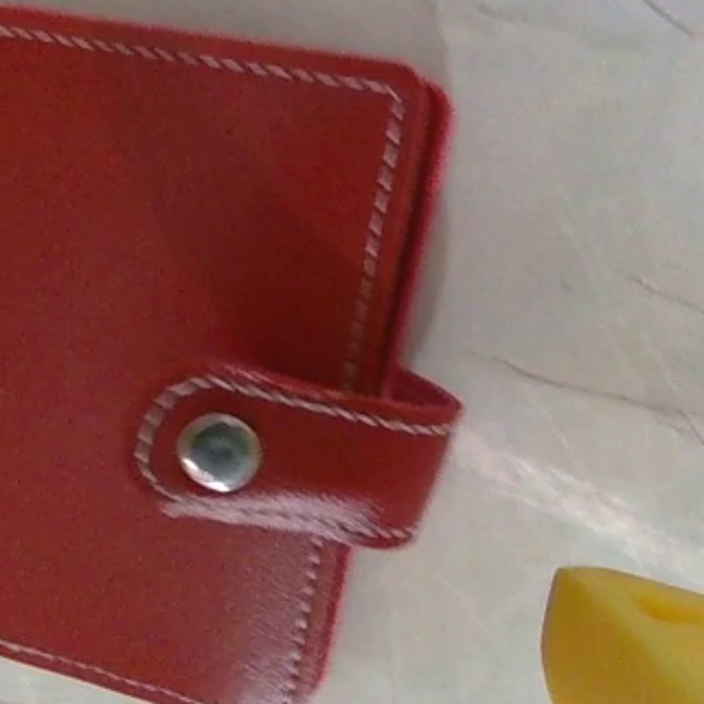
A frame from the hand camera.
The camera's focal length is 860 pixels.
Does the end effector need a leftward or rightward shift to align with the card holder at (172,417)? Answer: left
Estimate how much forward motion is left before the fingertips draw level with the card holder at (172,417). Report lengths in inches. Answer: 0.9in
